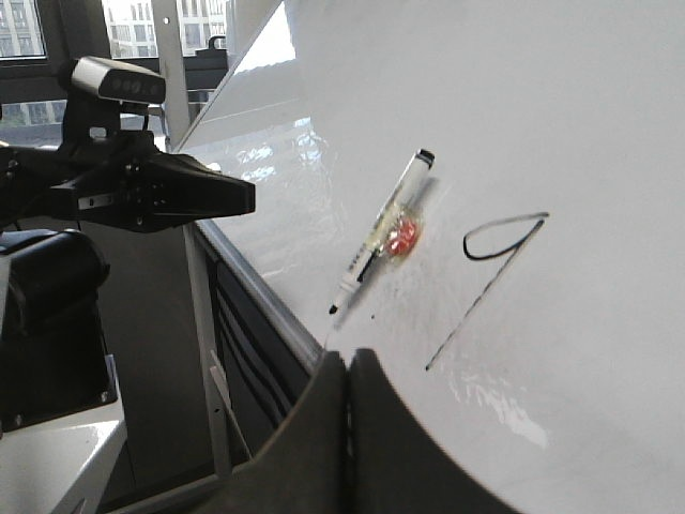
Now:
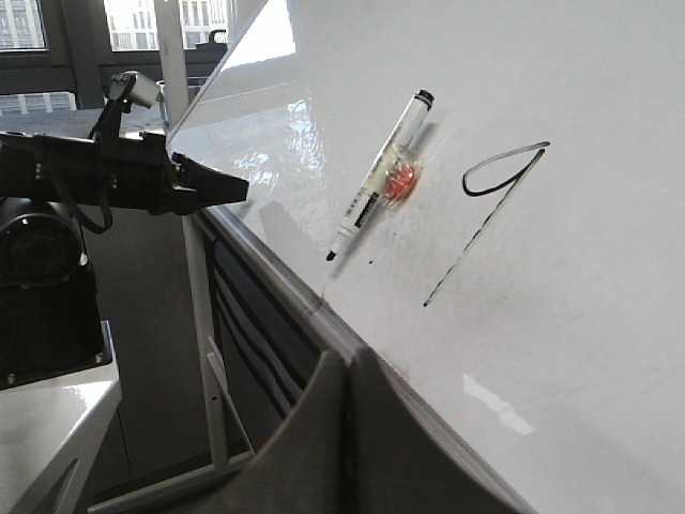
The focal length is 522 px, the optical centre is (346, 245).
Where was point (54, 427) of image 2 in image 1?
[61, 469]
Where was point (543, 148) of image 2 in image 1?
[542, 219]
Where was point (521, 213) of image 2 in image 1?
[520, 285]
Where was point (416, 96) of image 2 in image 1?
[417, 156]
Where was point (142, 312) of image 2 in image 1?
[145, 327]
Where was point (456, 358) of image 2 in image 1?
[457, 429]
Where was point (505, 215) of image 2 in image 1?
[505, 285]
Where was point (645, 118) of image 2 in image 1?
[641, 200]
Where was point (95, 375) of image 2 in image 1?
[101, 414]
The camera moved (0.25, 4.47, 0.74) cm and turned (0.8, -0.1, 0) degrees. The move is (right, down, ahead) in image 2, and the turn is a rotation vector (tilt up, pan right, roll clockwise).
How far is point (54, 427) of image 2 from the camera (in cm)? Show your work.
Match in image 1: (61, 469)
Lens distortion: small
Corrected for the turn = (61, 469) rotated by (-0.8, 0.1, 0) degrees = (60, 477)
Disparity in y = 477 - 427 = 50 px
Pixels from centre = 477 - 245 = 232 px
Depth = (focal length * move down - pixels from centre * move ahead) / disparity = (522 * 4.47 - 232 * 0.74) / 50 = (2333.34 - 171.68) / 50 = 2161.66 / 50 = 43.2 cm
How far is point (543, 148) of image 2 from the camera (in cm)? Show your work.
Match in image 1: (542, 219)
Lens distortion: small
Corrected for the turn = (542, 219) rotated by (-0.8, 0.1, 0) degrees = (543, 226)
Disparity in y = 226 - 148 = 78 px
Pixels from centre = 226 - 245 = -19 px
Depth = (focal length * move down - pixels from centre * move ahead) / disparity = (522 * 4.47 - (-19) * 0.74) / 78 = (2333.34 - (-14.06)) / 78 = 2347.4 / 78 = 30.1 cm
